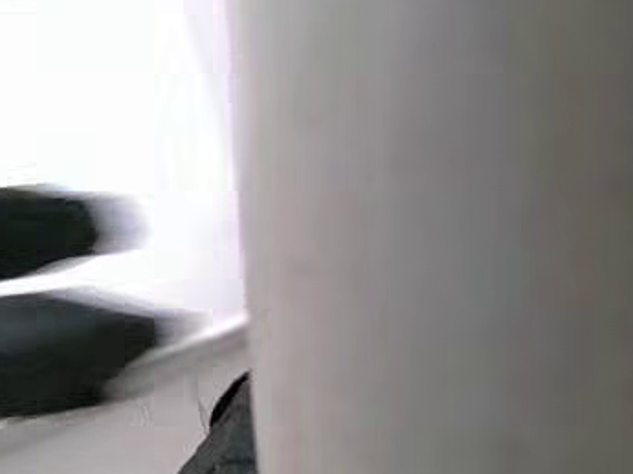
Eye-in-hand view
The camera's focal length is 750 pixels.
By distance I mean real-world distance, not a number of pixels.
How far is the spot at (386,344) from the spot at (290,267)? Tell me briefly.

Roughly 0.9 cm in a straight line.

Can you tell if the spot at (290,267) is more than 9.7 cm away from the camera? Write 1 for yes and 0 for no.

0

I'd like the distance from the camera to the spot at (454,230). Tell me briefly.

That's 4.5 cm.

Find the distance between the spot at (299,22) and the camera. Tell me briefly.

Roughly 4.7 cm.

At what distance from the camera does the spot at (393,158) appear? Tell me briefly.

About 4.6 cm from the camera.

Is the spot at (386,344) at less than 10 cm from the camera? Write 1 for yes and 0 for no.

1

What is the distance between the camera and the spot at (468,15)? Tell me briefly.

That's 4.2 cm.

